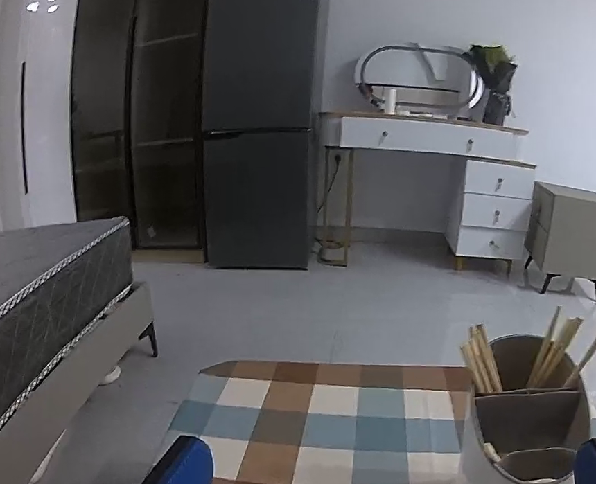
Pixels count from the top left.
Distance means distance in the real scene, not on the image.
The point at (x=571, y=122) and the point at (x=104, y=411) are 8.4 feet apart.
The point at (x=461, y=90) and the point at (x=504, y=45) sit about 1.2 feet from each other.
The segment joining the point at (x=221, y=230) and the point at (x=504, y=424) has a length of 5.8 feet.
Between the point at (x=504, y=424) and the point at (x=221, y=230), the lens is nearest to the point at (x=504, y=424).
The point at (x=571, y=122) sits 6.6 feet from the camera.
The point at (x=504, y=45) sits 6.5 feet from the camera.
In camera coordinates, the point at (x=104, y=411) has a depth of 3.4 feet.
